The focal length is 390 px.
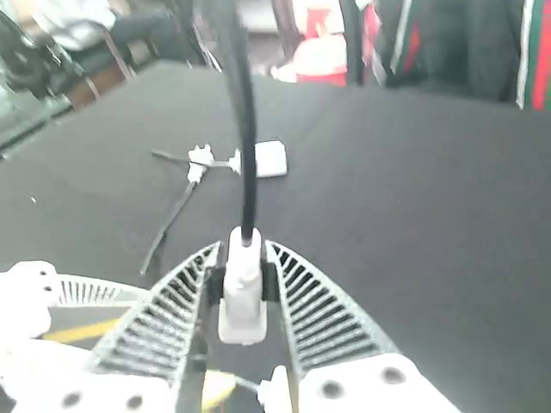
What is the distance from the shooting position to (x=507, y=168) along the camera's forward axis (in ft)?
1.090

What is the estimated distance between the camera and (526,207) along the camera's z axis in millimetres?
299

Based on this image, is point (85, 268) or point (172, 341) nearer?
point (172, 341)

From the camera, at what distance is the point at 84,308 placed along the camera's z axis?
192 millimetres

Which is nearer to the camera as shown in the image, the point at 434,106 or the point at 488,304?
the point at 488,304

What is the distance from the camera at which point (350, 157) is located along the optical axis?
392 mm

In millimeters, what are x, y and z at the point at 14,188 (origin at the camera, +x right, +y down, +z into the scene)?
(-331, -16, 507)

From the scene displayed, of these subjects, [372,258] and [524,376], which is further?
[372,258]

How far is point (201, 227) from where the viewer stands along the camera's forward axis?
1.210 feet

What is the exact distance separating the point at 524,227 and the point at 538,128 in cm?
12.8

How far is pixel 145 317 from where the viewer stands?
0.306 feet

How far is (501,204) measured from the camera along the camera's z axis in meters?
0.306

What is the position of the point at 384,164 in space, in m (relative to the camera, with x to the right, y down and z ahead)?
(0.108, -0.035, 0.373)

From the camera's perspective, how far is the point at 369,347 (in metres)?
0.085

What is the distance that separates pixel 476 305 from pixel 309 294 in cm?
19.8

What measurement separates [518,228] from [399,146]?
136 millimetres

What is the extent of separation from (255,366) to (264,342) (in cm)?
1.7
